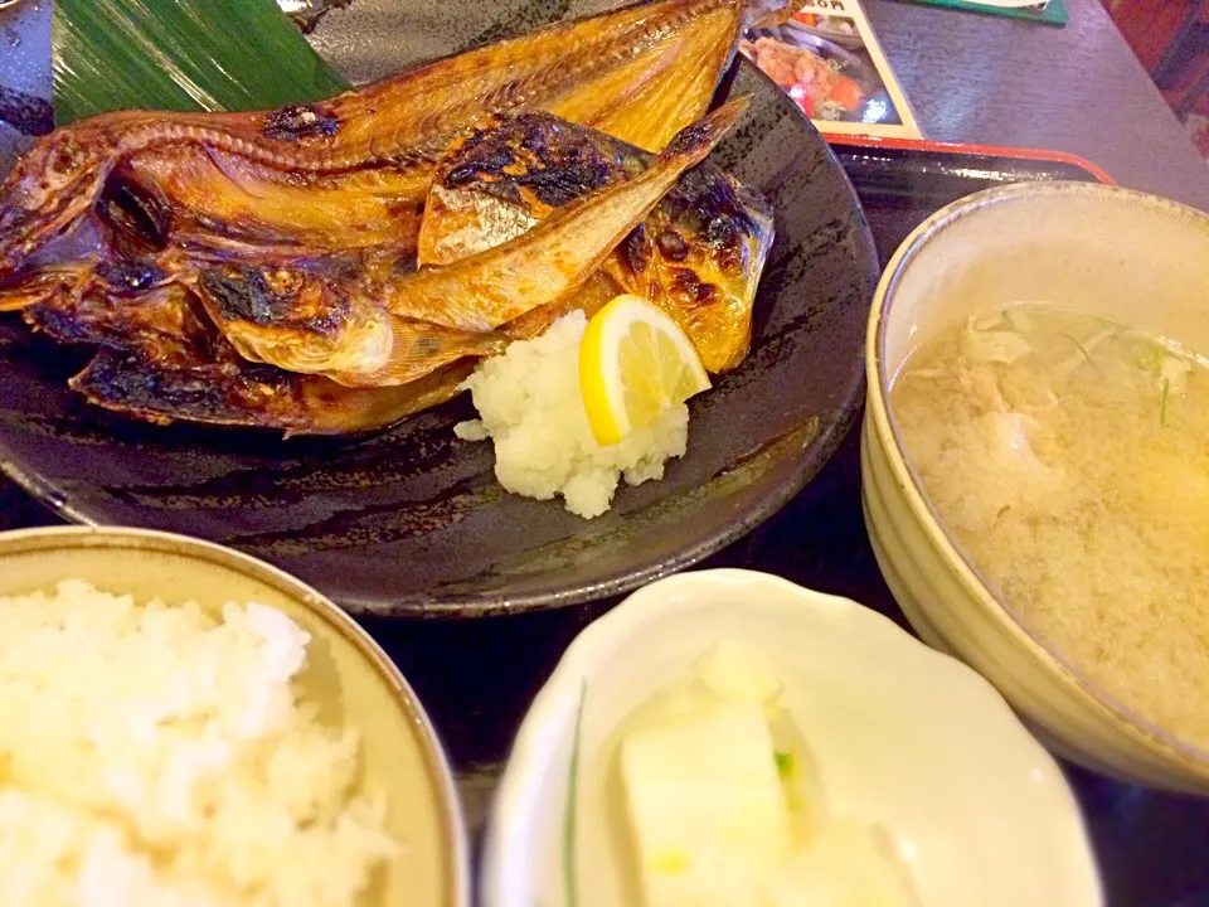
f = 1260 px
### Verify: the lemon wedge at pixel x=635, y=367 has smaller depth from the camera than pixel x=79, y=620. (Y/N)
N

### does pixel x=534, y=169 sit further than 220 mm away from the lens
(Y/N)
Y

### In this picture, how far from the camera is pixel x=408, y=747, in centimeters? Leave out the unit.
22.1

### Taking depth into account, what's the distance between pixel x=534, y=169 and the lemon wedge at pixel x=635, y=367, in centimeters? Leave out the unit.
6.1

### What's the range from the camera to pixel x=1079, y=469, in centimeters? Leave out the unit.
30.8

